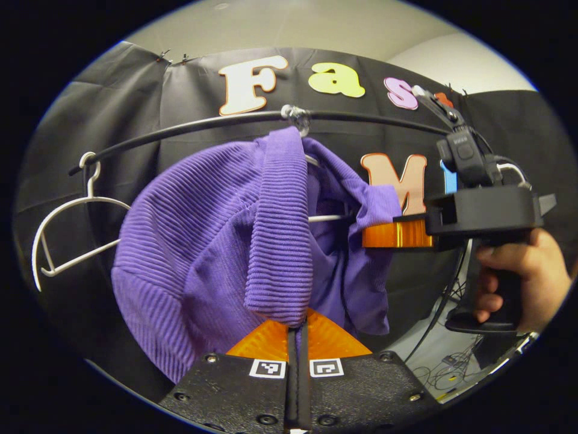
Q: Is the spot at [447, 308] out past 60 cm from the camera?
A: yes
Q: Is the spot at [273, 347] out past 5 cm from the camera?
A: yes
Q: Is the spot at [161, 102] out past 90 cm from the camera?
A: no
